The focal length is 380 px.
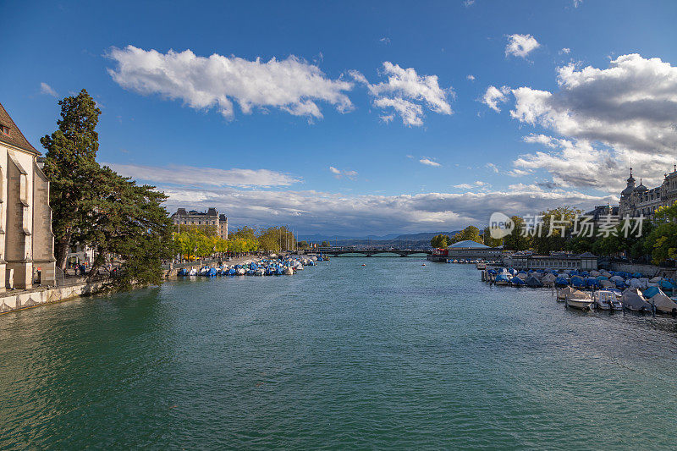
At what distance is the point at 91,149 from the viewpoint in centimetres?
4769

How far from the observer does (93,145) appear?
1876 inches

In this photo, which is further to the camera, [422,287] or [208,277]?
[208,277]

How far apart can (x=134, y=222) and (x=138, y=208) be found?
93.3 inches

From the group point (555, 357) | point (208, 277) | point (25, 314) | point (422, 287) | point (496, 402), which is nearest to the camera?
point (496, 402)

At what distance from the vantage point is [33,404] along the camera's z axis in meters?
16.6

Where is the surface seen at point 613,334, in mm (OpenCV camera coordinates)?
(21689, 8622, 30016)

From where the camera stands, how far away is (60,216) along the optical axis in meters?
44.4

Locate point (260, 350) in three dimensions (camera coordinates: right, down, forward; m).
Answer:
(-5.23, 8.37, 25.39)

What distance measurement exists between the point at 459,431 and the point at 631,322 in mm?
29255

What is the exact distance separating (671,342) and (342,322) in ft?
81.3

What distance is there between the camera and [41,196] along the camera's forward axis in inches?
1574

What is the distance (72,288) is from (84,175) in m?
13.2

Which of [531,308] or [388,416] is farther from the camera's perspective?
[531,308]

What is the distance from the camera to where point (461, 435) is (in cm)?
1448

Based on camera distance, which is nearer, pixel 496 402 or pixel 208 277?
pixel 496 402

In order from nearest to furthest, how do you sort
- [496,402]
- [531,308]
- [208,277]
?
[496,402]
[531,308]
[208,277]

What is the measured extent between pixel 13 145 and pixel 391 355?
4068 centimetres

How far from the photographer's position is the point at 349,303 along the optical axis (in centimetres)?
4641

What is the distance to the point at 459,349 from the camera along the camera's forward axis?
84.7 ft

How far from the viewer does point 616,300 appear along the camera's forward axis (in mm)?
40219

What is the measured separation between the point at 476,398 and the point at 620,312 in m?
31.5

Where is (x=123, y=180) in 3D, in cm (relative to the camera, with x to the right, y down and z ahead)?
(-2703, -563, 4769)
